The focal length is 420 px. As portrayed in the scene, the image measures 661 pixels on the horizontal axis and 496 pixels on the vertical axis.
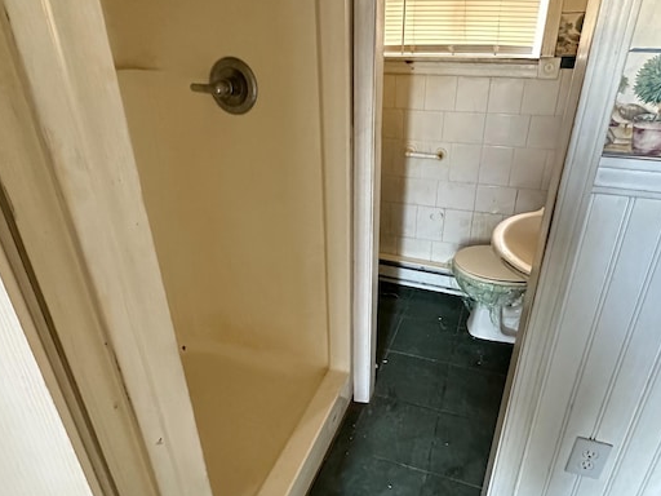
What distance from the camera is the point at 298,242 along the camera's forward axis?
138 cm

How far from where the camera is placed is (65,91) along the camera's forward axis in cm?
33

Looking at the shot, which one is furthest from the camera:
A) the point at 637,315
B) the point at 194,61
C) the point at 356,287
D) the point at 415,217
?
the point at 415,217

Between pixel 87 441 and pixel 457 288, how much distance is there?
2027 millimetres

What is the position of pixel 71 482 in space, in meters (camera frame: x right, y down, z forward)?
(-0.25, 0.23, 0.43)

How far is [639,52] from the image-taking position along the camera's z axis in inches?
23.7

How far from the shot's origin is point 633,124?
64 cm

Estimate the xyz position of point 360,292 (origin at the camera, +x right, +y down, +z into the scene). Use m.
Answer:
(0.11, 0.16, 1.47)

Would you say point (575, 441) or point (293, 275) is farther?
point (293, 275)

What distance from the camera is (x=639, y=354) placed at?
77cm

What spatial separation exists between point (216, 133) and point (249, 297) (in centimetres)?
54

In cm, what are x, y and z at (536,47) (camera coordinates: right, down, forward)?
(85, -82, 169)

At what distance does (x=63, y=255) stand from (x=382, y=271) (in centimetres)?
210

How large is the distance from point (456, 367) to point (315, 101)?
124cm

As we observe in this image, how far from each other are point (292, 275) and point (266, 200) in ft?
0.87

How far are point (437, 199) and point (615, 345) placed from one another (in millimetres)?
1407

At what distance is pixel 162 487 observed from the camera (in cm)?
53

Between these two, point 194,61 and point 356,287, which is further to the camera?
point 356,287

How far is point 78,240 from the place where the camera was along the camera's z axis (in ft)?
1.20

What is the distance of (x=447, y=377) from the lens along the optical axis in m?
1.74

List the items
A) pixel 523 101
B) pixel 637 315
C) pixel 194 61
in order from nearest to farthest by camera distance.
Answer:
pixel 637 315 → pixel 194 61 → pixel 523 101

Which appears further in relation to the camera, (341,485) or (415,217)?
(415,217)

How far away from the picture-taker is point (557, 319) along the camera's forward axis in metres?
0.81
